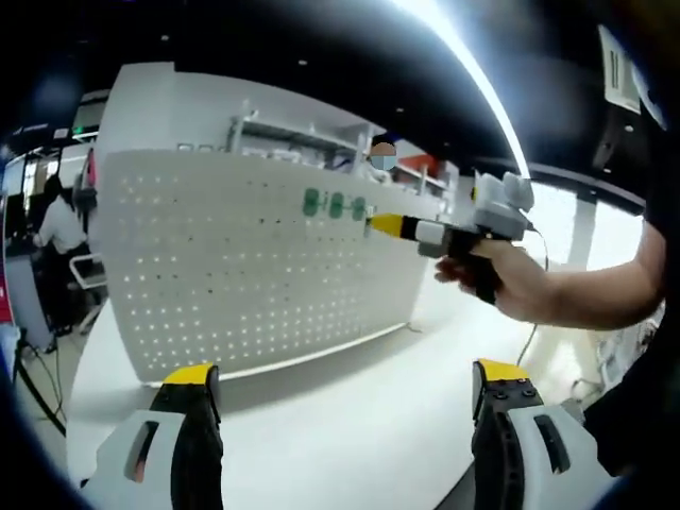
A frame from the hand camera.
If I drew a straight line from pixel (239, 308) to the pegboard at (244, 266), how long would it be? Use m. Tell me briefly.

I get 0.070 metres.

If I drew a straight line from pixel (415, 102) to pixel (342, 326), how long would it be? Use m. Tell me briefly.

I get 3.355 metres.

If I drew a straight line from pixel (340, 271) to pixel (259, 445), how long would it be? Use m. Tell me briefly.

I get 0.336 metres.

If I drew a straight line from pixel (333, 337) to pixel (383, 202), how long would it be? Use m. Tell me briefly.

I get 0.304 metres.

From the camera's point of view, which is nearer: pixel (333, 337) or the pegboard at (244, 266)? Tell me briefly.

The pegboard at (244, 266) is the nearer one.

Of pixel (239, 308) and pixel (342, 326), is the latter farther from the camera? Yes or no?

Yes.

